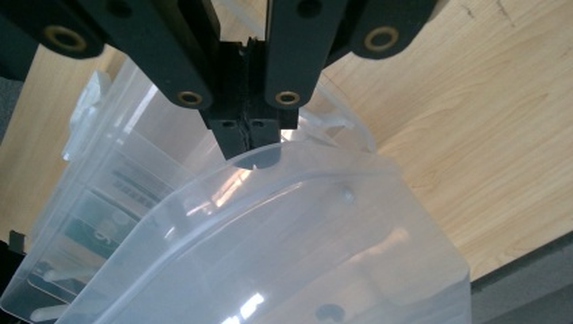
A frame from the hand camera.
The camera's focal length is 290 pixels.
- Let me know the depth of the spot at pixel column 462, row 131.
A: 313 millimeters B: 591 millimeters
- A
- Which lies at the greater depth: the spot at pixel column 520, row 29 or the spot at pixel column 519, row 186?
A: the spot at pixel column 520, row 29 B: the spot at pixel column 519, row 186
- B
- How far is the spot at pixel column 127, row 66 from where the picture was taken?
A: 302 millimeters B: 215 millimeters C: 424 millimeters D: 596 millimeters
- A
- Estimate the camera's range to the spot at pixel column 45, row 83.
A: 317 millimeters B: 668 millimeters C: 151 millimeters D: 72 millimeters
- A
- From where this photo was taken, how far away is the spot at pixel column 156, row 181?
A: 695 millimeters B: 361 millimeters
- B
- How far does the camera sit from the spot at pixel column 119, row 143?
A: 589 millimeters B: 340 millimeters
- B
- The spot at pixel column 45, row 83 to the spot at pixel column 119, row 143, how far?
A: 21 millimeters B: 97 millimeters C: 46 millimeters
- B
